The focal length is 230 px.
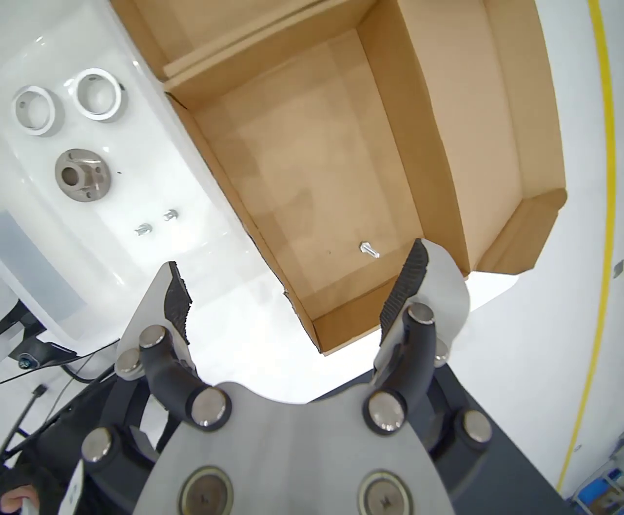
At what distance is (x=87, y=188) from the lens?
24.0cm

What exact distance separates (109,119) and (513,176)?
1.729 feet

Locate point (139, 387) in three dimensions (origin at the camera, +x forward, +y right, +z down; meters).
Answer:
(0.076, -0.053, 0.046)

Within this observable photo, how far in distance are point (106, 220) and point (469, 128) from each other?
16.85 inches

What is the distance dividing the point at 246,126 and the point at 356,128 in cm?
12.7

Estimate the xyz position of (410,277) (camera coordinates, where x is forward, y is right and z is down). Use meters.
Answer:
(0.098, 0.048, 0.012)

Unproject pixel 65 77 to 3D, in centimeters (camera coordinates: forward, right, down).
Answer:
(21.7, -23.7, -17.6)

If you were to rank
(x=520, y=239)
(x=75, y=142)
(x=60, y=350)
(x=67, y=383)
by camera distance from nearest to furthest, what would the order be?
(x=75, y=142)
(x=520, y=239)
(x=60, y=350)
(x=67, y=383)

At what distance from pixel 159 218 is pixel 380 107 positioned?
293mm

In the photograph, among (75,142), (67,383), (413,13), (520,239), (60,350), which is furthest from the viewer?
(67,383)

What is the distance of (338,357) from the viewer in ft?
1.232

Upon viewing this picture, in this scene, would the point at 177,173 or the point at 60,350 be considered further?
the point at 60,350

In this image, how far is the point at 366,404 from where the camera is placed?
0.057 m

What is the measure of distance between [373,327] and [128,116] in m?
0.361

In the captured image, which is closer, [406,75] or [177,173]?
[406,75]

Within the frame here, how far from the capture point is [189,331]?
1.085 feet

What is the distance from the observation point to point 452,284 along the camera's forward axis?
0.089 meters

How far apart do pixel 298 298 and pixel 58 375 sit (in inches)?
57.07

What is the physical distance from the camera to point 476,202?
0.880ft

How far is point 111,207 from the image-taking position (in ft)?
0.870

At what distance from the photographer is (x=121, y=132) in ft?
0.797

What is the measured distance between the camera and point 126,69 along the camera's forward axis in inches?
8.88

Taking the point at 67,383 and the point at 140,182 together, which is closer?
the point at 140,182
